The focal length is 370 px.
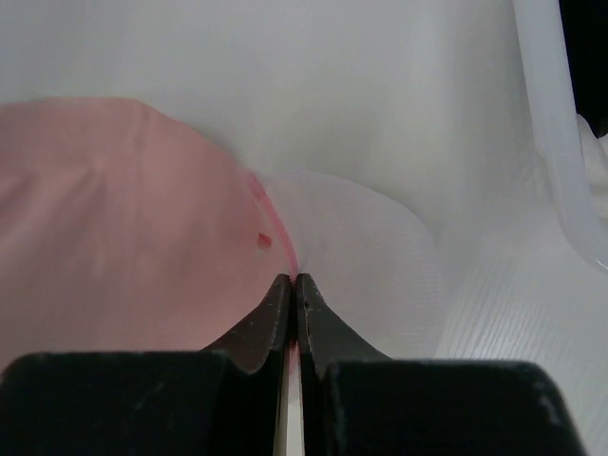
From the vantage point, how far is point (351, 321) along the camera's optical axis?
0.28 m

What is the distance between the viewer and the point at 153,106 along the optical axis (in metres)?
0.34

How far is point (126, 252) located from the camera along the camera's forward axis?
32.2cm

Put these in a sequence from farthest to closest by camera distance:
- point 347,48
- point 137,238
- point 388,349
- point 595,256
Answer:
point 137,238
point 347,48
point 388,349
point 595,256

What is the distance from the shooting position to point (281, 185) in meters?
0.30

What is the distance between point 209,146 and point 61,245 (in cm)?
15.6

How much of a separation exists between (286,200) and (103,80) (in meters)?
0.23

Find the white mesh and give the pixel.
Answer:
(371, 256)

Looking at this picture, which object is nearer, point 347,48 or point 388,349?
point 388,349

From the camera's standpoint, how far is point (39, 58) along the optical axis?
1.264ft

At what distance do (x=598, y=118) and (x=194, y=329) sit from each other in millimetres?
313

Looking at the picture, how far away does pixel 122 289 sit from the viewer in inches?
12.64

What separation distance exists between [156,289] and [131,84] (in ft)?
0.65

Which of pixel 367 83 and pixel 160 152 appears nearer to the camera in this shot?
pixel 367 83

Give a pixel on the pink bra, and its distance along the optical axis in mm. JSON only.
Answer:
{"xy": [114, 219], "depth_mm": 325}

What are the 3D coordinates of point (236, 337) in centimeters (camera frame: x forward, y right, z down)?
(8.4, -1.5, 2.4)

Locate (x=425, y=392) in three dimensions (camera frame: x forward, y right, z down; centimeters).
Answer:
(3.2, 1.1, 1.4)

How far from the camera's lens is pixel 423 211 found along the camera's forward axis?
27.3cm

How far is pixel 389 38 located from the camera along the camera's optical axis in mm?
288
